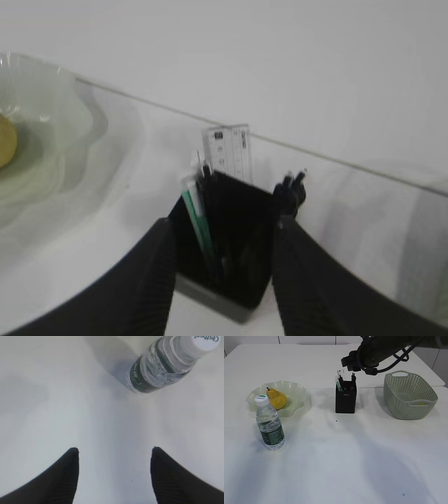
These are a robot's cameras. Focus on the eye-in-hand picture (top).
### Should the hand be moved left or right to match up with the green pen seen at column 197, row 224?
left

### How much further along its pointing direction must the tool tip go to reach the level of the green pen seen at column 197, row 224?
10 cm

